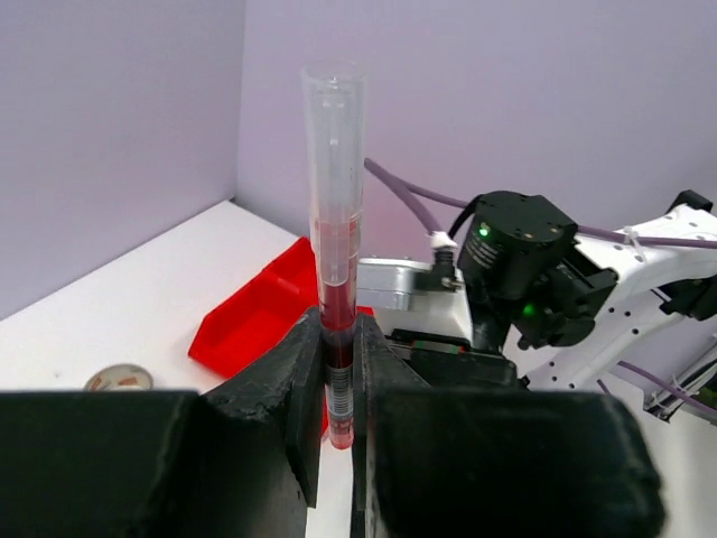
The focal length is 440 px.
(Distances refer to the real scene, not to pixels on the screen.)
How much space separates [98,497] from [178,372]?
699 millimetres

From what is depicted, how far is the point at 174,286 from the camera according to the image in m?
0.796

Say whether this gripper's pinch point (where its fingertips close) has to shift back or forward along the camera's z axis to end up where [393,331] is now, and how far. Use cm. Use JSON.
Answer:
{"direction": "forward", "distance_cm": 12.1}

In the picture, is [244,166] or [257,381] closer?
[257,381]

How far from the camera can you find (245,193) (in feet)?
3.482

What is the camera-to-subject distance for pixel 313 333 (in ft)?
0.392

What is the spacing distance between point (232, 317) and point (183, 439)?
0.720 m

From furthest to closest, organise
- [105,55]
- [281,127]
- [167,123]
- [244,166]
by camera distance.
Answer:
[244,166]
[281,127]
[167,123]
[105,55]

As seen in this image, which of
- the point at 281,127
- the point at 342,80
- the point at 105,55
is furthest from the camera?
the point at 281,127

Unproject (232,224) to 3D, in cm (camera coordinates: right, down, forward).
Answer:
(-28.0, -10.7, 97.6)

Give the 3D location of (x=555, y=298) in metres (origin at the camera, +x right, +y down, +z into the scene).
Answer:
(0.149, 0.019, 0.332)

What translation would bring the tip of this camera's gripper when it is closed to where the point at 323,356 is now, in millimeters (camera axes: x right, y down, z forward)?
(-2, 3, -48)

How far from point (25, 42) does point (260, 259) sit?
497 mm

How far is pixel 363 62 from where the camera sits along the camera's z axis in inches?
30.78

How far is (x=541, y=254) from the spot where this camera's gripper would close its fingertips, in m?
0.177

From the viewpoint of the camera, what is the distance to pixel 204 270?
84.5 cm

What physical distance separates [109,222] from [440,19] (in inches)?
25.79

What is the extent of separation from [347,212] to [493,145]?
73.1 centimetres

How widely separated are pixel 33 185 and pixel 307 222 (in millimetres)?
527

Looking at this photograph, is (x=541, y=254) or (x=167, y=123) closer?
(x=541, y=254)

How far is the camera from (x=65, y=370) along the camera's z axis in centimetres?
62.5

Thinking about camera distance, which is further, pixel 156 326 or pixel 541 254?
pixel 156 326

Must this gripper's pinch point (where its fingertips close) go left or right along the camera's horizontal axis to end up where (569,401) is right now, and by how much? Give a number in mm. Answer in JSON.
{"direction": "right", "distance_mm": 23}

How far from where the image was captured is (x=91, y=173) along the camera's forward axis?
69.5cm

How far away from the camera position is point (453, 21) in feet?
2.256

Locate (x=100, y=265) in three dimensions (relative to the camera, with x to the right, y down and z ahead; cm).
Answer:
(-46.9, -1.5, 79.3)

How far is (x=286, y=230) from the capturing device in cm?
106.1
